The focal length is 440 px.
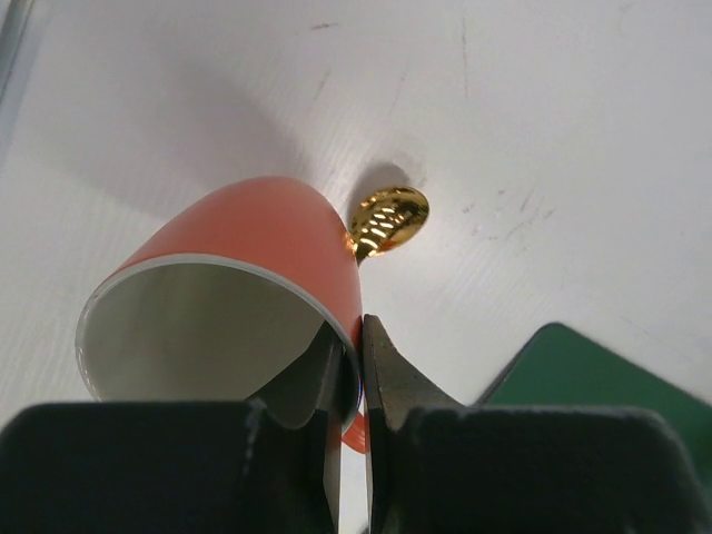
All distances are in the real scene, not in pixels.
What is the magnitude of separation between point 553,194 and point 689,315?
0.610 ft

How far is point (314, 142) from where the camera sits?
0.763 ft

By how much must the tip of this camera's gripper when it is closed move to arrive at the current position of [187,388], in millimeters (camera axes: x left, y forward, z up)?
(60, 13, -23)

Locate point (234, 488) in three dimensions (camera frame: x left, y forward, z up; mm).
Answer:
(9, 33, -16)

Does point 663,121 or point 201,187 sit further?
point 663,121

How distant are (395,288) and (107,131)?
18.3cm

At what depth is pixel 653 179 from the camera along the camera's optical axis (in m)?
0.282

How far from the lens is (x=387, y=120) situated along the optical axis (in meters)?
0.234

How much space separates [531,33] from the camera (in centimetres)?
22.6

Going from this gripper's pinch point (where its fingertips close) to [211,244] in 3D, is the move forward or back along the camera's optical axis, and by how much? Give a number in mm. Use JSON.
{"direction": "back", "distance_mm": 27}

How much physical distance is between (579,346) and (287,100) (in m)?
0.284

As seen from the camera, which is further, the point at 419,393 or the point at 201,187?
the point at 201,187

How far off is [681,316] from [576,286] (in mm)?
114

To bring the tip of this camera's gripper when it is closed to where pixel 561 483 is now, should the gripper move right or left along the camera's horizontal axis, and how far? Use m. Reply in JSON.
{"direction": "right", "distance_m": 0.016}

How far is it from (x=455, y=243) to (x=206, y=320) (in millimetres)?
163

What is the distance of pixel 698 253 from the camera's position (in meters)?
0.320

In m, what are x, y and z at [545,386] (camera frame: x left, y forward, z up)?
(-0.160, 0.355, -0.087)

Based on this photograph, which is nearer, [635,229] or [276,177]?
[276,177]

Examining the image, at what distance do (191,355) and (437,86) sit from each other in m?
0.182

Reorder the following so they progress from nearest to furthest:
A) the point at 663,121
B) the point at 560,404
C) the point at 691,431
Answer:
the point at 663,121, the point at 560,404, the point at 691,431

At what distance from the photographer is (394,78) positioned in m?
0.224

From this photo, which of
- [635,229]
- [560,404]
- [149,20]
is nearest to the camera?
[149,20]

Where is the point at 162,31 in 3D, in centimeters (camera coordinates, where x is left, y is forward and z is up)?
(8.7, 19.7, 11.5)

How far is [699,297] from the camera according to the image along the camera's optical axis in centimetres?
34.2

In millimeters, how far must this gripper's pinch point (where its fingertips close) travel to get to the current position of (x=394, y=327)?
155

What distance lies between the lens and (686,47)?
24.5 cm

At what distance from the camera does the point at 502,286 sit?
0.300m
